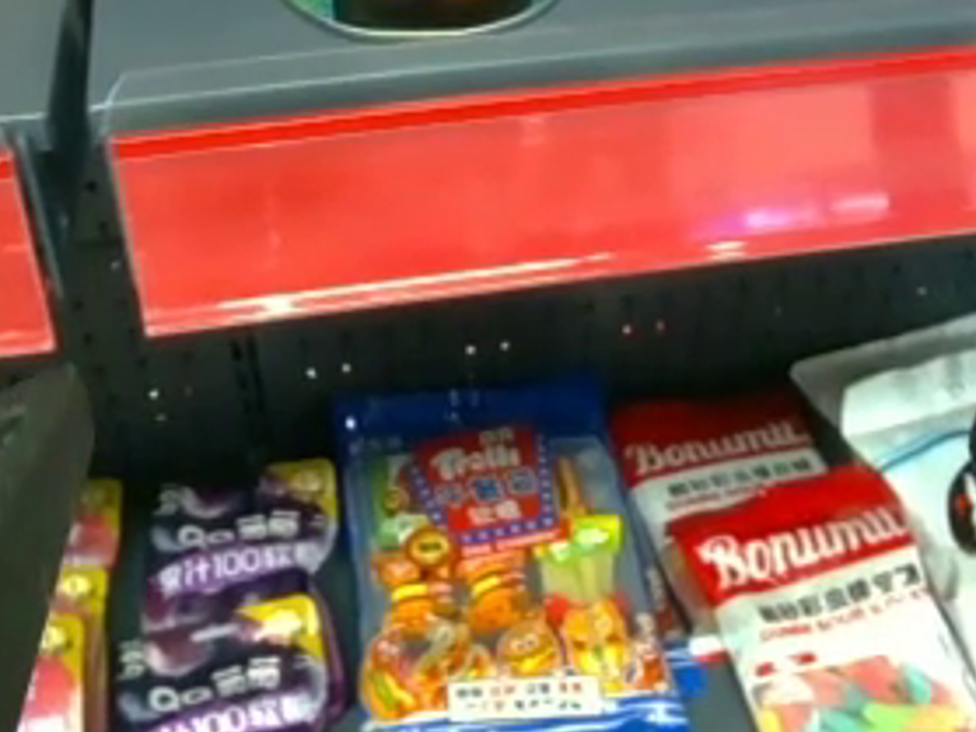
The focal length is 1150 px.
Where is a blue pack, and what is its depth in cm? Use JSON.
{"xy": [512, 642], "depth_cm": 58.3}
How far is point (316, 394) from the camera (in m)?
0.685
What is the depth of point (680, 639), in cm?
60.9
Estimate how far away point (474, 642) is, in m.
0.583
